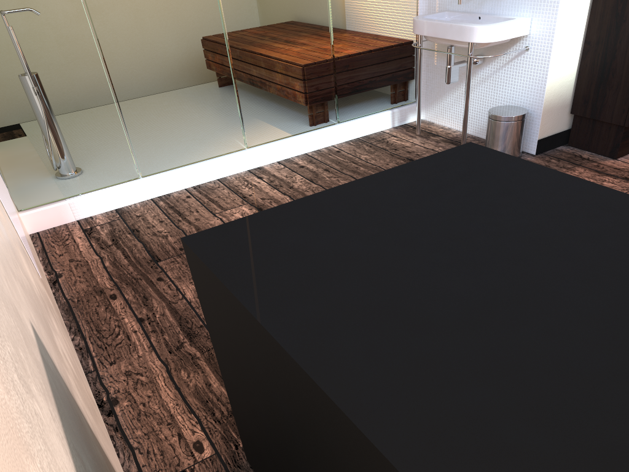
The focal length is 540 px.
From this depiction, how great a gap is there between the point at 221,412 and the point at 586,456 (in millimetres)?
1333

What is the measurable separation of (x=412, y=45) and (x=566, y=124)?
1.06 m

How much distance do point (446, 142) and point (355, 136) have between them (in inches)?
24.5

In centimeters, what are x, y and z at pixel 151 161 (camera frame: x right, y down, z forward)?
(-94, -55, 313)

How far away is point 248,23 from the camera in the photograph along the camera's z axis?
308cm

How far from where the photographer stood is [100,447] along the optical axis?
1.24m

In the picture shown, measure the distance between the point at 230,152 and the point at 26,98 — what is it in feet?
3.74

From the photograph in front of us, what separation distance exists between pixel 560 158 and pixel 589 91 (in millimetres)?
393

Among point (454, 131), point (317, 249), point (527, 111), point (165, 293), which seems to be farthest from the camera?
point (454, 131)

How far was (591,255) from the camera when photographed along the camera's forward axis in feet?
3.03

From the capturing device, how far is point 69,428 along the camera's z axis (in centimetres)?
86

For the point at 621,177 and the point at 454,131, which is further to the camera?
the point at 454,131

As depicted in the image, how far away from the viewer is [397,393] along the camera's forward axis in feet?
2.30

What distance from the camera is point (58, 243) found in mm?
2817

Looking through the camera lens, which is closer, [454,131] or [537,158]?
[537,158]

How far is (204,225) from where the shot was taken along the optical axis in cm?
285

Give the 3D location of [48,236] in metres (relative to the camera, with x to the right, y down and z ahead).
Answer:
(-1.41, -0.11, 2.90)

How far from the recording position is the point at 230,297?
3.08 ft

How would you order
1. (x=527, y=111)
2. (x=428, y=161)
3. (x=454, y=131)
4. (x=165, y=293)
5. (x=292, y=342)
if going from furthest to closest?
(x=454, y=131)
(x=527, y=111)
(x=165, y=293)
(x=428, y=161)
(x=292, y=342)

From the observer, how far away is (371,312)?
0.84 meters

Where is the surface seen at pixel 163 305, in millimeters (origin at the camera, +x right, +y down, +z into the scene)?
(-633, 198, 2274)

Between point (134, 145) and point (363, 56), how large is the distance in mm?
1588

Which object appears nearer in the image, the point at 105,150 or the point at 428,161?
the point at 428,161
